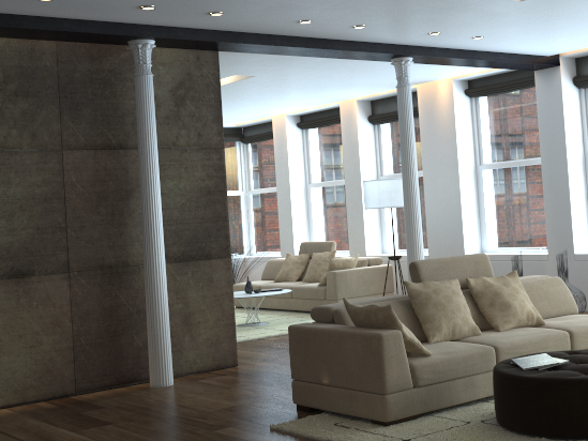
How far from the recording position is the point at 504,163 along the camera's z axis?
12166mm

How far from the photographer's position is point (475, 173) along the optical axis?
12582mm

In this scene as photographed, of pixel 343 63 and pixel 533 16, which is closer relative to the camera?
pixel 533 16

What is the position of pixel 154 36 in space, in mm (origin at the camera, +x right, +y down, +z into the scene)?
(-1154, -1527, 7920)

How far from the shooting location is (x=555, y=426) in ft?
16.9

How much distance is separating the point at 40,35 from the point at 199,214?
2081 millimetres

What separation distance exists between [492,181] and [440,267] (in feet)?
18.3

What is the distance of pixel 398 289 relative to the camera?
13530 millimetres

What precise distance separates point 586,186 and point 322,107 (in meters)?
4.92

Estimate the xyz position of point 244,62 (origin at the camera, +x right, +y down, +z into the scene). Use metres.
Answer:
(-0.52, -1.68, 10.07)

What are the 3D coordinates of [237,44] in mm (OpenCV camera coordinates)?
(-503, -1568, 8435)

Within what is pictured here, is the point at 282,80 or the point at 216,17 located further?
the point at 282,80

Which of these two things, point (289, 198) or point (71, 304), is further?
point (289, 198)

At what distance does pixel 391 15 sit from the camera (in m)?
8.04

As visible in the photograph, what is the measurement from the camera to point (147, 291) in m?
8.03

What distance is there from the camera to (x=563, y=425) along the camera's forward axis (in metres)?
5.12

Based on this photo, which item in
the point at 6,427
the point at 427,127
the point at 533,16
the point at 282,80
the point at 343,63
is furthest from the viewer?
the point at 427,127

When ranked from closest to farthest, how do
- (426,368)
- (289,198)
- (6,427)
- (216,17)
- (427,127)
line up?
1. (426,368)
2. (6,427)
3. (216,17)
4. (427,127)
5. (289,198)

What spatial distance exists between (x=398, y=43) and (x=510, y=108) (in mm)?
3208

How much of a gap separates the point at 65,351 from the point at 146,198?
4.56 feet

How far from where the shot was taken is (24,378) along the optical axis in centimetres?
766

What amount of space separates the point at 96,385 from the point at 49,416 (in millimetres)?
923

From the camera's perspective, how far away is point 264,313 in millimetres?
13323
